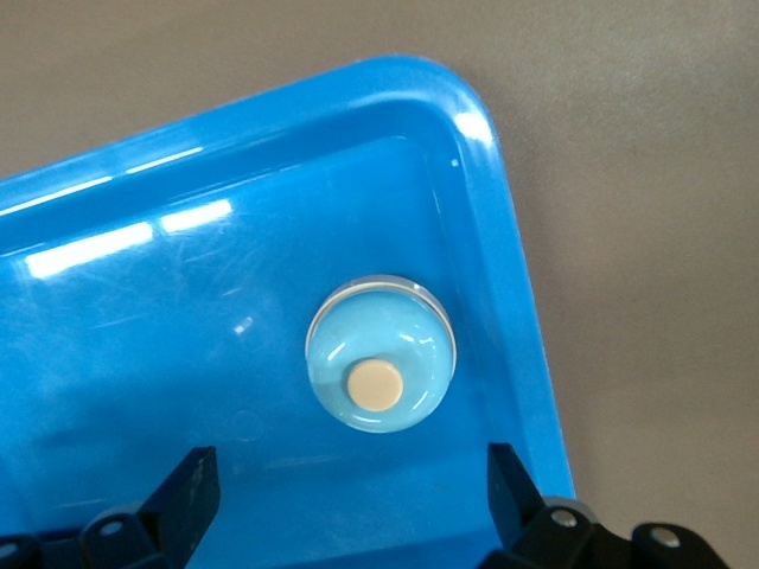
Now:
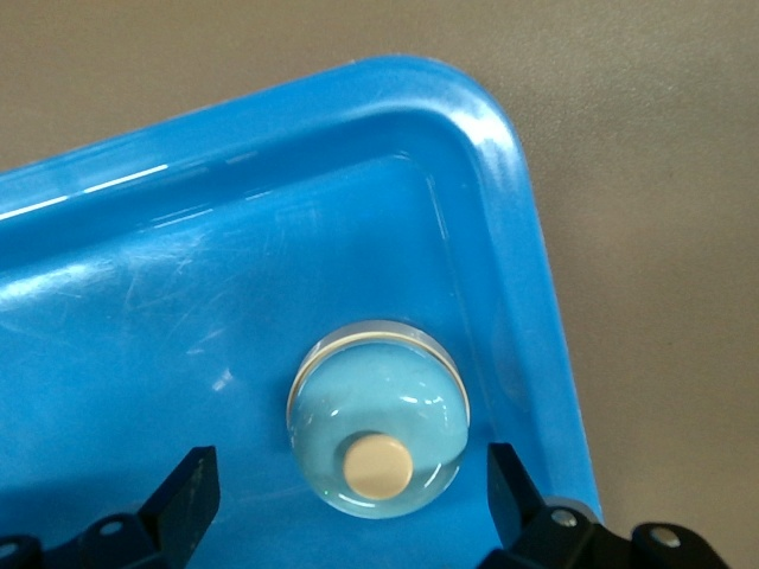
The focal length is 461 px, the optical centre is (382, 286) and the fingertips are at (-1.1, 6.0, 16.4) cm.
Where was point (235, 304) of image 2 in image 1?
[265, 259]
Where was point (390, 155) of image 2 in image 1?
[392, 136]
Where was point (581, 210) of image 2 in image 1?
[556, 183]
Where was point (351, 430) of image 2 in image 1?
[355, 357]
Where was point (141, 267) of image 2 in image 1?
[190, 228]
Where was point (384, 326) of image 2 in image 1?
[386, 278]
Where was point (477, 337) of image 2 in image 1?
[465, 296]
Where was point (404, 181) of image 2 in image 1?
[403, 158]
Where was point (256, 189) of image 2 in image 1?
[281, 164]
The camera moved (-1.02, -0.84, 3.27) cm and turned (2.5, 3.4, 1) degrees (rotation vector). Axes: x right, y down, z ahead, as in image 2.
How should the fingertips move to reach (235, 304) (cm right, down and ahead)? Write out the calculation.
Same point in image 1: (265, 259)
Lens distortion: small
With the camera's turn undone = (265, 259) rotated by (-2.5, -3.4, -1) degrees = (235, 281)
Disparity in y = 281 − 304 = -23 px
Pixels from centre = 281 − 286 = -5 px
Depth = (focal length × move down − pixels from centre × move ahead) / disparity = (461 × (-0.84) − (-5) × 3.27) / (-23) = (-387.24 − (-16.35)) / (-23) = -370.89 / (-23) = 16.1 cm
Right of the camera = (x − centre x) × depth / focal length = (235 − 382) × 16.1 / 461 = -5.1 cm
Down from the camera = (y − centre y) × depth / focal length = (304 − 286) × 16.1 / 461 = 0.6 cm
From the fingertips = (right, down, depth) − fingertips = (-5.1, 0.6, 16.1) − (-1.1, 6.0, 16.4) = (-4.0, -5.4, -0.3) cm
Between the fingers? no
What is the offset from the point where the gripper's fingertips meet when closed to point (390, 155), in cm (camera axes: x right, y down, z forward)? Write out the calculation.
Same point in image 1: (392, 136)
Lens distortion: small
With the camera's turn undone = (392, 136) rotated by (-2.5, -3.4, -1) degrees = (362, 158)
Disparity in x = 362 − 390 = -28 px
Pixels from centre = 362 − 382 = -20 px
Depth = (focal length × move right − pixels from centre × move ahead) / disparity = (461 × (-1.02) − (-20) × 3.27) / (-28) = (-470.22 − (-65.4)) / (-28) = -404.82 / (-28) = 14.5 cm
Right of the camera = (x − centre x) × depth / focal length = (390 − 382) × 14.5 / 461 = 0.3 cm
Down from the camera = (y − centre y) × depth / focal length = (155 − 286) × 14.5 / 461 = -4.1 cm
From the fingertips = (right, down, depth) − fingertips = (0.3, -4.1, 14.5) − (-1.1, 6.0, 16.4) = (1.4, -10.1, -1.9) cm
Between the fingers? no
